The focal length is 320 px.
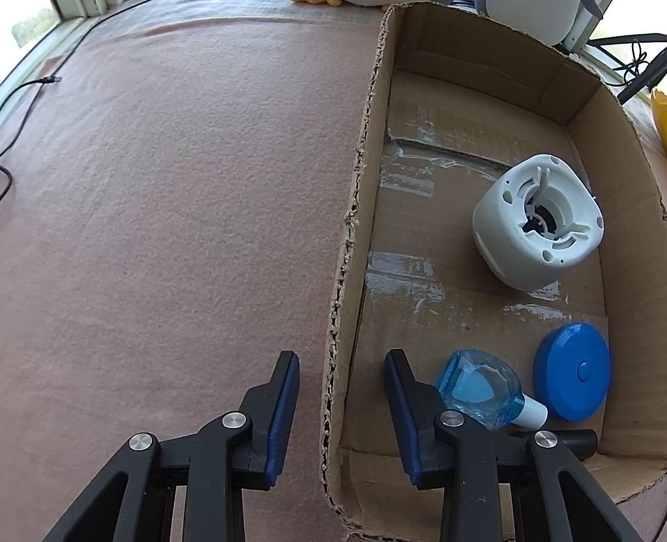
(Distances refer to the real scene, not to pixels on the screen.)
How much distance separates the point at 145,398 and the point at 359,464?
0.102 metres

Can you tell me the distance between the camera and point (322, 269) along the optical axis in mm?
149

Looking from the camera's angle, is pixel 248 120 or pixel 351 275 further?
pixel 248 120

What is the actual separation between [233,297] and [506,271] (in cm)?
12.1

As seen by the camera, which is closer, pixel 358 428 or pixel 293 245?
pixel 358 428

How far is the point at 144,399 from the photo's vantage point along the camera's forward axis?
0.123m

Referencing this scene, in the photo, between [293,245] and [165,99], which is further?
[165,99]

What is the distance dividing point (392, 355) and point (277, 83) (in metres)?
0.190

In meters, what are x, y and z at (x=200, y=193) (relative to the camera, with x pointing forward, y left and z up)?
(0.160, 0.072, 0.042)

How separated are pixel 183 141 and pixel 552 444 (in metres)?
0.226

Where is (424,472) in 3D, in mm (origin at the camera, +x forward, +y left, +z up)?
(63, -22, -48)

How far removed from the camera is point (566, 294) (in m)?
0.146

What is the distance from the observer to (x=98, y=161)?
0.167m

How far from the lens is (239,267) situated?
0.147 metres

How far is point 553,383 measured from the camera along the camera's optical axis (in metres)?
0.114

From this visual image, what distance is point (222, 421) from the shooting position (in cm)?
7.7

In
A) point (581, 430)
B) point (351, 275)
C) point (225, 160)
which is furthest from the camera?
point (225, 160)

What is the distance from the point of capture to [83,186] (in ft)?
0.525

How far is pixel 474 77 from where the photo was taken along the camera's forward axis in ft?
0.619

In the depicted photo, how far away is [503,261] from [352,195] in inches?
2.80

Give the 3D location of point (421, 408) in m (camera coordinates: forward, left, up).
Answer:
(0.084, -0.025, -0.040)

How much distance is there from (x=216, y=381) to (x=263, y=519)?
6.8 cm

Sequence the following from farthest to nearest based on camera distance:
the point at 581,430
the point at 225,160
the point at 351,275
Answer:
the point at 225,160
the point at 581,430
the point at 351,275
